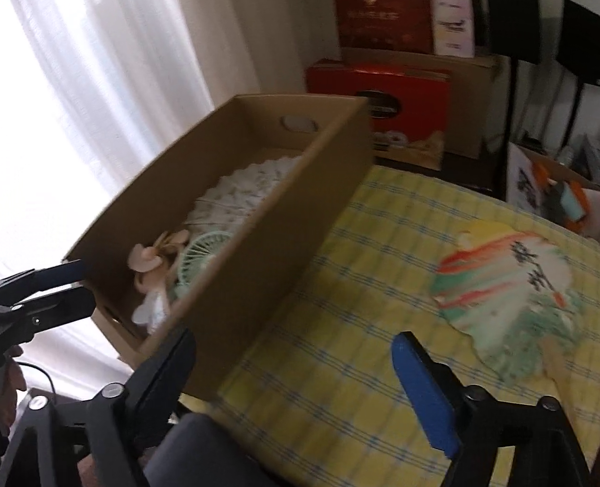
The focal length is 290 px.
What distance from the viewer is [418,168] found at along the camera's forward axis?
0.66m

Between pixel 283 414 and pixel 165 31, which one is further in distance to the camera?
pixel 165 31

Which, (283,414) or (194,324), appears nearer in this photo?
(194,324)

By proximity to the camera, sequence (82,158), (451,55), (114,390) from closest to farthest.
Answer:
(114,390)
(82,158)
(451,55)

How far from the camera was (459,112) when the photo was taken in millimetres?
567

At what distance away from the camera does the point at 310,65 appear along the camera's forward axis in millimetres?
608

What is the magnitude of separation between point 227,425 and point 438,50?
0.79m

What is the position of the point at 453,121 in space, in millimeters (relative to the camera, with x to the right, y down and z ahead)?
(375, -300, 595)

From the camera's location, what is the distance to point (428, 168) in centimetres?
65.4

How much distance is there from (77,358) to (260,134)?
0.60 m

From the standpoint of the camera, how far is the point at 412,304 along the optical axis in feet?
0.90

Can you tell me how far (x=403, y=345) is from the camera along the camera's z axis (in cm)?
10.1

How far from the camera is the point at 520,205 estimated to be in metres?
0.49

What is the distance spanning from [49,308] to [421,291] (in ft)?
1.03

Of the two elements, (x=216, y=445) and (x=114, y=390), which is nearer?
(x=114, y=390)

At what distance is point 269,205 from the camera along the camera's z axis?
0.786ft

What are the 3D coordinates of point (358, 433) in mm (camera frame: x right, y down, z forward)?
(51, 163, 208)

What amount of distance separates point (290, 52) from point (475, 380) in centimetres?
57.2

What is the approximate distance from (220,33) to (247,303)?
1.280 ft

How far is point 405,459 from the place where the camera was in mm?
183

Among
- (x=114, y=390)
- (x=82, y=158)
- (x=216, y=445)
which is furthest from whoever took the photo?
(x=82, y=158)

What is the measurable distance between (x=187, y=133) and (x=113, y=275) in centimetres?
23.5

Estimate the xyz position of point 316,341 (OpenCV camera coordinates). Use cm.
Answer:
(1.6, 9.5, 27.1)
